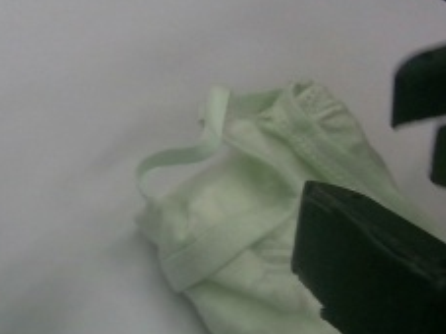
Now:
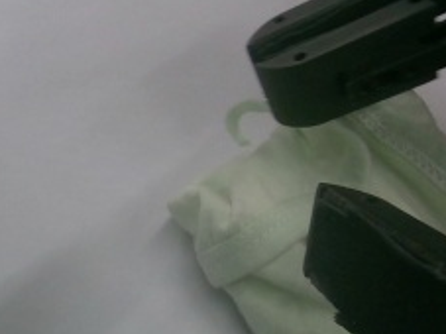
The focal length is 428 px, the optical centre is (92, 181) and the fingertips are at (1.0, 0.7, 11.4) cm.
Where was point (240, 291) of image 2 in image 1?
[199, 294]
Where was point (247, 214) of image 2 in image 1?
[202, 225]
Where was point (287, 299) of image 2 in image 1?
[238, 300]
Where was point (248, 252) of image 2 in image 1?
[203, 259]
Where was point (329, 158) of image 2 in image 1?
[274, 175]
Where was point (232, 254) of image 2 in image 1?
[190, 261]
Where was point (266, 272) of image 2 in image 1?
[219, 276]
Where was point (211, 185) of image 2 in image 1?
[173, 199]
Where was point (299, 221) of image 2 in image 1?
[248, 230]
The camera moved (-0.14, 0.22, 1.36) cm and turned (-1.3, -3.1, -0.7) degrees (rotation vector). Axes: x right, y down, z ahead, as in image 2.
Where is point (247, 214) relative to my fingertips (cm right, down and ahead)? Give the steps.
In image 1: (202, 225)
Lens distortion: small
Without the rotation = (202, 225) rotated by (1.3, 3.1, 0.7) degrees = (226, 217)
Disparity in x = 226 - 247 = -21 px
Pixels from centre = 226 - 92 = 134 px
Depth = (focal length * move right - pixels from centre * move ahead) / disparity = (428 * (-0.14) - 134 * 1.36) / (-21) = (-59.92 - 182.24) / (-21) = -242.16 / (-21) = 11.5 cm
Right of the camera = (x - centre x) * depth / focal length = (247 - 92) * 11.5 / 428 = 4.2 cm
Down from the camera = (y - centre y) * depth / focal length = (214 - 181) * 11.5 / 428 = 0.9 cm
From the fingertips = (right, down, depth) - fingertips = (4.2, 0.9, 11.5) - (1.0, 0.7, 11.4) = (3.2, 0.2, 0.1) cm
Would the fingertips close on that exact spot? maybe
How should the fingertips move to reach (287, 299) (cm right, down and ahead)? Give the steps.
In image 1: (238, 300)
Lens distortion: small
Without the rotation = (238, 300) rotated by (1.3, 3.1, 0.7) degrees = (262, 294)
Disparity in x = 262 - 287 = -25 px
Pixels from centre = 262 - 92 = 170 px
Depth = (focal length * move right - pixels from centre * move ahead) / disparity = (428 * (-0.14) - 170 * 1.36) / (-25) = (-59.92 - 231.2) / (-25) = -291.12 / (-25) = 11.6 cm
Right of the camera = (x - centre x) * depth / focal length = (287 - 92) * 11.6 / 428 = 5.3 cm
Down from the camera = (y - centre y) * depth / focal length = (299 - 181) * 11.6 / 428 = 3.2 cm
From the fingertips = (right, down, depth) - fingertips = (5.3, 3.2, 11.6) - (1.0, 0.7, 11.4) = (4.3, 2.5, 0.2) cm
Would the fingertips close on that exact spot? no
